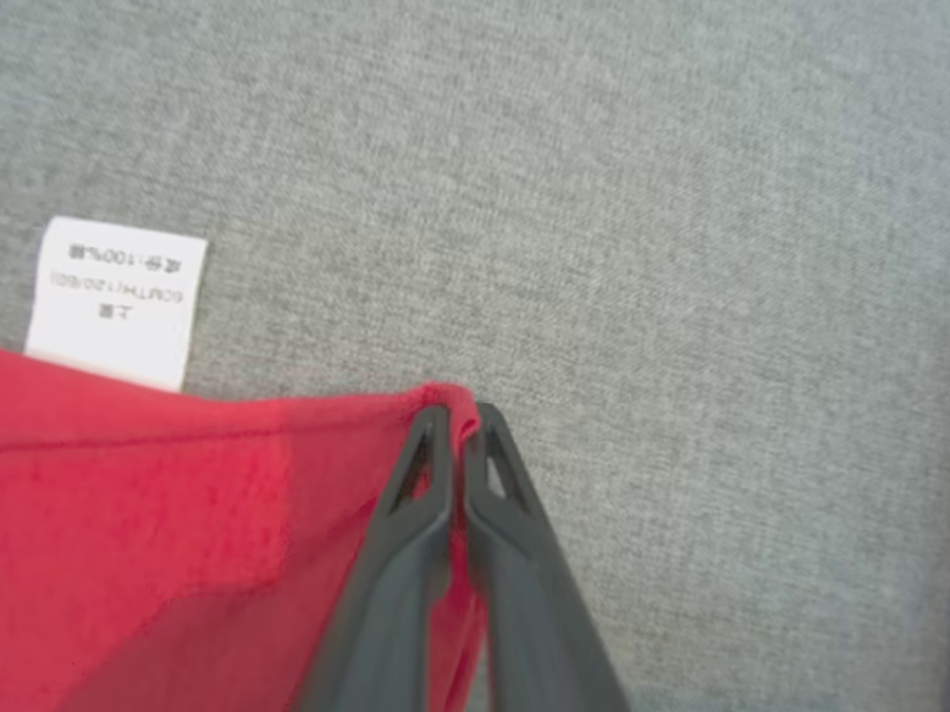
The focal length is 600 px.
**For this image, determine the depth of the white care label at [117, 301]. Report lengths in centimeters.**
About 10.2 centimeters from the camera.

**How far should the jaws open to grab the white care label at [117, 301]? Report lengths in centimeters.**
2.6 centimeters or so.

